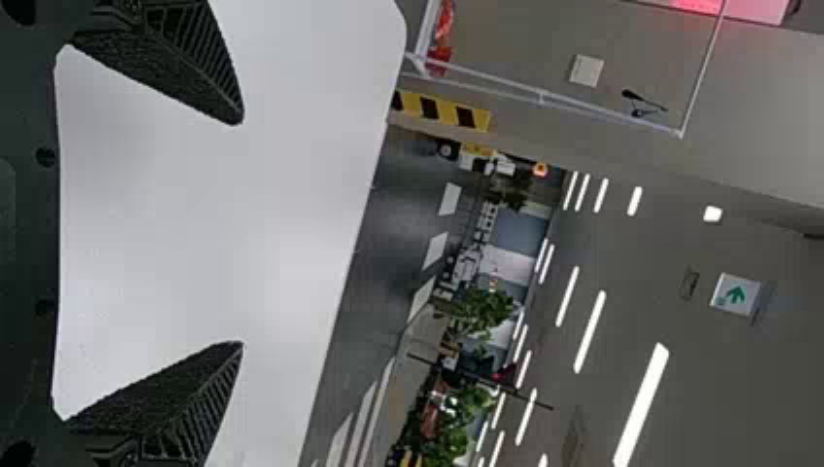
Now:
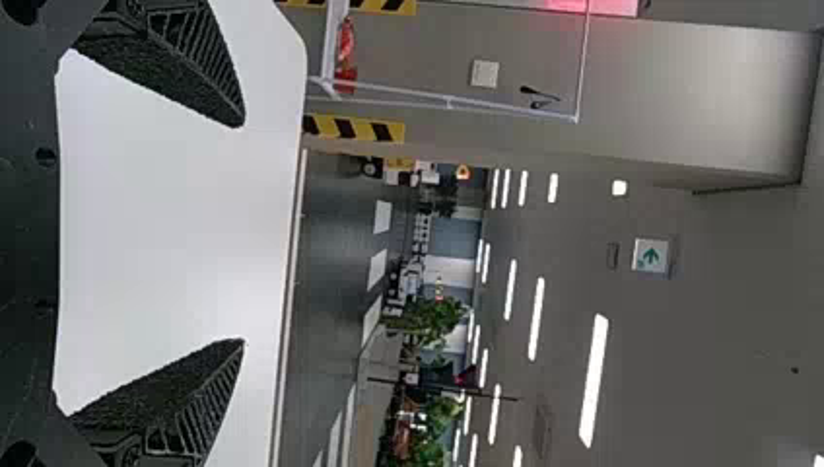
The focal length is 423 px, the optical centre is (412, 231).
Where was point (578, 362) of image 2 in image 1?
[626, 387]
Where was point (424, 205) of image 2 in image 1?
[494, 194]
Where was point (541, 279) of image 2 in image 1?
[602, 292]
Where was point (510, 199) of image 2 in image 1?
[584, 204]
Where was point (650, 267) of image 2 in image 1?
[731, 307]
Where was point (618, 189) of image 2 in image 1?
[711, 215]
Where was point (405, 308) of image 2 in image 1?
[456, 293]
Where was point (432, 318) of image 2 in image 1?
[481, 308]
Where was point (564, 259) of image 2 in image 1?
[632, 277]
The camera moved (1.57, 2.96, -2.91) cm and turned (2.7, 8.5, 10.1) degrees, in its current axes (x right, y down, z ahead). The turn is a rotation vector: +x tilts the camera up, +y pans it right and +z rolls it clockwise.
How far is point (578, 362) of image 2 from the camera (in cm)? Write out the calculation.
Match in image 1: (626, 387)
Lens distortion: small
Without the rotation = (626, 387) rotated by (-2.7, -8.5, -10.1) degrees = (579, 366)
Disparity in y = 366 − 362 = 4 px, too small to triangulate
Estimated depth ≈ 454.3 cm
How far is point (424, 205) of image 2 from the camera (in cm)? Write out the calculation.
Match in image 1: (494, 194)
Lens distortion: small
Without the rotation = (494, 194) rotated by (-2.7, -8.5, -10.1) degrees = (425, 206)
Disparity in x = 425 − 424 = 1 px, too small to triangulate
Estimated depth ≈ 968.1 cm
